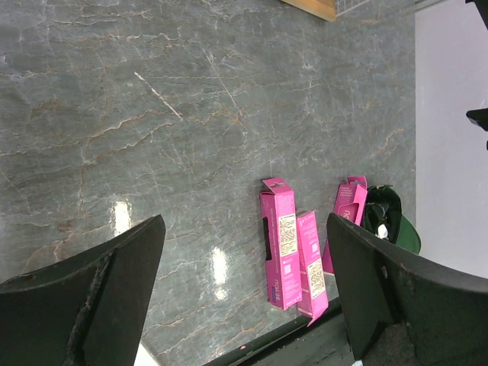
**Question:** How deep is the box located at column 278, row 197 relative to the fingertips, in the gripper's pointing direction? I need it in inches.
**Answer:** Roughly 6.1 inches.

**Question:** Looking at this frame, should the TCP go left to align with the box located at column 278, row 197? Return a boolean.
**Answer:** false

